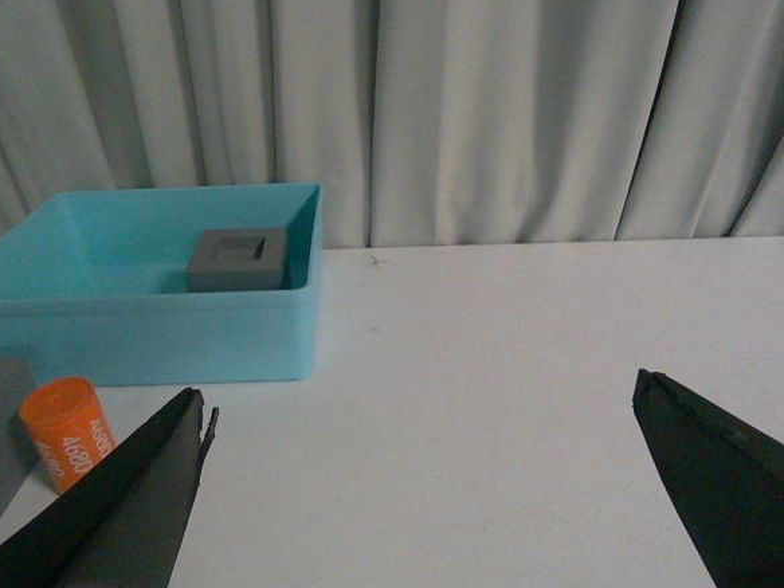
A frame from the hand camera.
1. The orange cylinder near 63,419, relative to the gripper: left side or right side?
Left
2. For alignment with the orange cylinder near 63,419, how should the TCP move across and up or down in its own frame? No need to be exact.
Left 0.20 metres / down 0.19 metres
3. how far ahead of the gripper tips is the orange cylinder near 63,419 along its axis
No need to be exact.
0.17 metres
